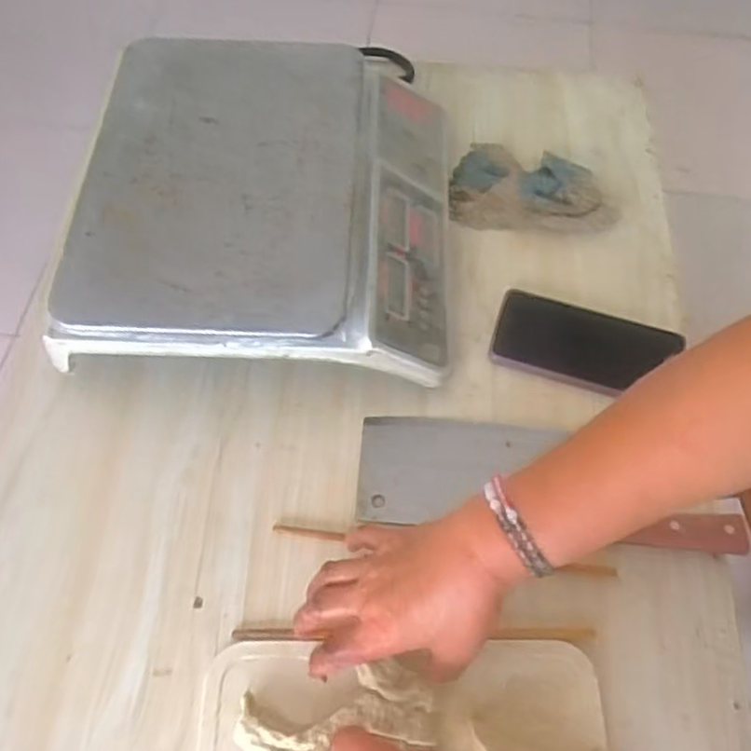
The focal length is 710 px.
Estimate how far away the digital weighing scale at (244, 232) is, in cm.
63.6
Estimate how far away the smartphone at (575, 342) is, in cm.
62.2
